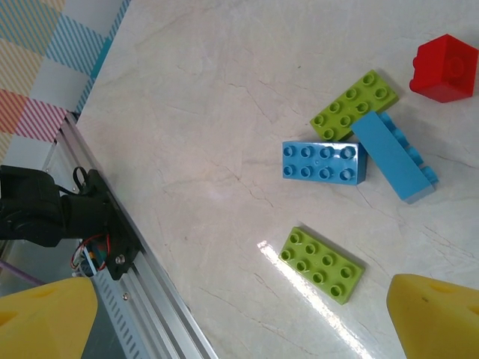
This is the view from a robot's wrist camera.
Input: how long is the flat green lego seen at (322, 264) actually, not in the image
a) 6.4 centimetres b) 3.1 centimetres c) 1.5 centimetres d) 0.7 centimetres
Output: a
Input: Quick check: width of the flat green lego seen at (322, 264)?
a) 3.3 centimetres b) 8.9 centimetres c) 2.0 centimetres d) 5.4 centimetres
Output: a
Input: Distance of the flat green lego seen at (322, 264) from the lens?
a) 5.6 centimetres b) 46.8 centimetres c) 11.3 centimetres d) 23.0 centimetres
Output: d
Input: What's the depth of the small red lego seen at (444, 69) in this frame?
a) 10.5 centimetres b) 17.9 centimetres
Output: b
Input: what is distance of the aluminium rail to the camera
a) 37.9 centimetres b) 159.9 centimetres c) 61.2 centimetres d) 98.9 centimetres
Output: a
